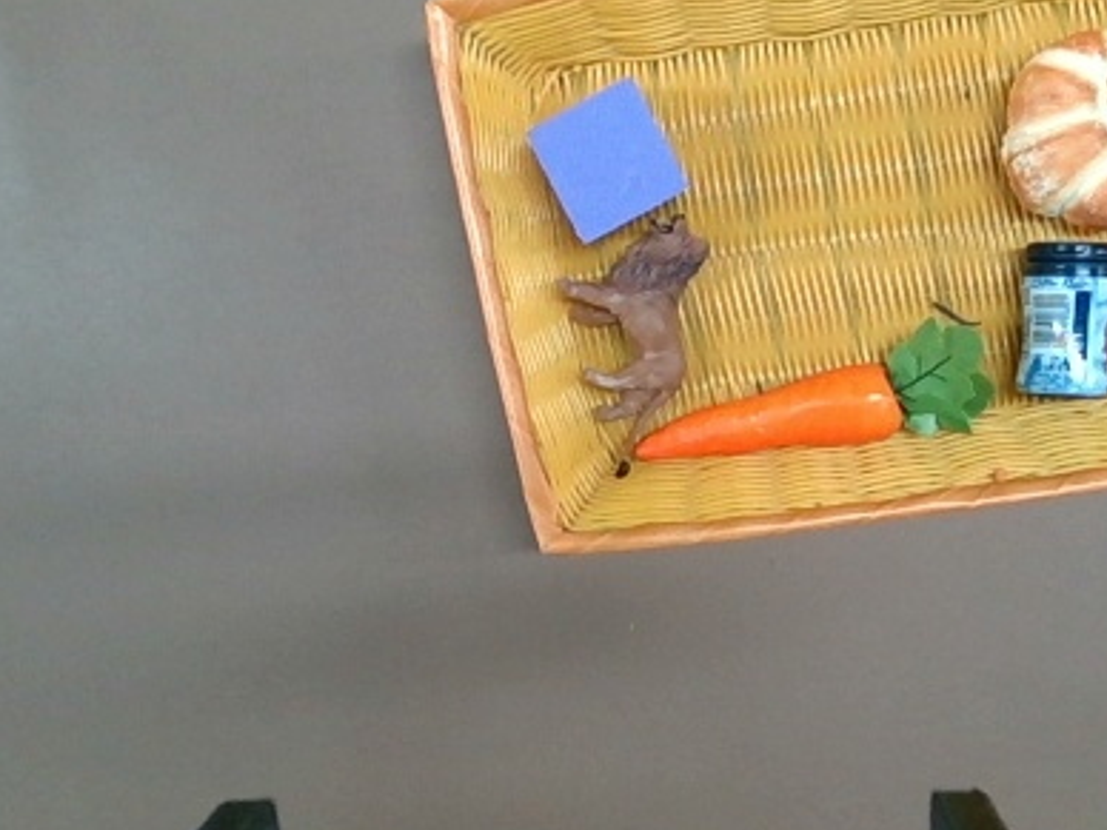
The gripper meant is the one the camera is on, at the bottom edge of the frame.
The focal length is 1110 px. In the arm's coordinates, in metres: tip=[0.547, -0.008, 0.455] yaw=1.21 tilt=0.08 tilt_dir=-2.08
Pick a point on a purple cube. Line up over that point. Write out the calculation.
Purple cube: at (603, 149)
Where the gripper would land: (719, 436)
Gap right in the picture ≈ -0.053 m
Gap up in the picture ≈ 0.147 m
Picture right, in the arm's axes = (cos(yaw), sin(yaw)) = (cos(1.21), sin(1.21)) = (0.353, 0.936)
Picture up, in the arm's axes = (-sin(yaw), cos(yaw)) = (-0.936, 0.353)
Move = gap right × picture right + gap up × picture up = -0.053 × (0.353, 0.936) + 0.147 × (-0.936, 0.353) = (-0.156, 0.002) m
New position = tip + move = (0.547, -0.008) + (-0.156, 0.002) = (0.391, -0.006) m
Length of the move = √((-0.156)² + 0.002²) = 0.156 m
Lined up before moving (within 0.02 m)? 0.156 ≥ 0.02, so no
